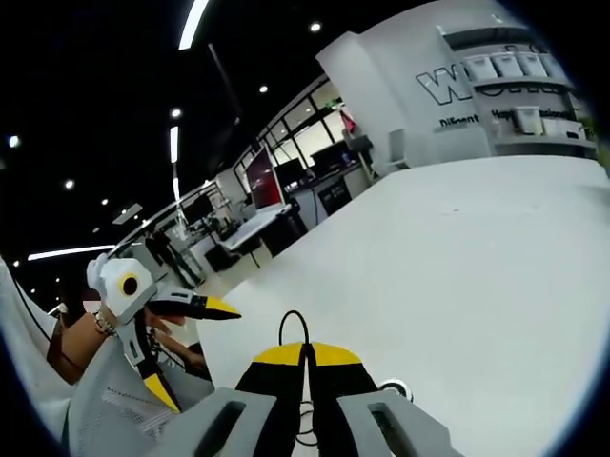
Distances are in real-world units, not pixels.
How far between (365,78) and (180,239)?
4273 millimetres

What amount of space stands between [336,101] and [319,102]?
0.352 m

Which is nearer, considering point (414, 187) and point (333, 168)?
point (414, 187)

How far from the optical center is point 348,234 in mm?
551

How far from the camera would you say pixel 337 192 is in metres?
2.228

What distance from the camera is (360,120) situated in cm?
202.6

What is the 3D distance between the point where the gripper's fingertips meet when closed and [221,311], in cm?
15.3

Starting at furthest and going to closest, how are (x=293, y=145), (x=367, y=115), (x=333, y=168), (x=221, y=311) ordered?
(x=293, y=145), (x=333, y=168), (x=367, y=115), (x=221, y=311)

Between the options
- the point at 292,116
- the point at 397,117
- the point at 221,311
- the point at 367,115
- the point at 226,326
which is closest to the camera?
the point at 221,311

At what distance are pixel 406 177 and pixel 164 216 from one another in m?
5.409

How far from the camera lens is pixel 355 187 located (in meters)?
2.333

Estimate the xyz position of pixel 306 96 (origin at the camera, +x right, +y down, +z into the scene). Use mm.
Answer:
(-21, -2653, 2938)

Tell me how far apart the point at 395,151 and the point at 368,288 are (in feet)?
6.865

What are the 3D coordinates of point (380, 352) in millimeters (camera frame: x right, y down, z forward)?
(86, 129, 200)

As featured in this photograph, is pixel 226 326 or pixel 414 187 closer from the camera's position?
pixel 226 326

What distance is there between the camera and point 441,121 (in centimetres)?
152.7

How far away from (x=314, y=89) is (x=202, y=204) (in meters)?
2.872

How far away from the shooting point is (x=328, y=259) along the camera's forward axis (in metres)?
0.475

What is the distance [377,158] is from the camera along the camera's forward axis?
215.2 cm

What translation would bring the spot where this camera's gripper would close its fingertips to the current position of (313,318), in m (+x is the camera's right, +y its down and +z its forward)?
(0.005, 0.061, 0.187)

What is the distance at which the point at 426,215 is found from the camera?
0.434 m

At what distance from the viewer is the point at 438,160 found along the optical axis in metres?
0.960

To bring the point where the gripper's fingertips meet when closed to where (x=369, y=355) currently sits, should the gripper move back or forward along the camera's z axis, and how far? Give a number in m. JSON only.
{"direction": "forward", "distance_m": 0.079}

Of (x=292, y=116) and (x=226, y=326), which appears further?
(x=292, y=116)

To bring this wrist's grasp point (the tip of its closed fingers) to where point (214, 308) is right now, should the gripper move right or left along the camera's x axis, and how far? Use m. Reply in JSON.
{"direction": "left", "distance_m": 0.121}

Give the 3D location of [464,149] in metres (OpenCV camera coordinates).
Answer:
(0.842, -0.507, 0.746)

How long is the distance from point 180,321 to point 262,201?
67.5 cm
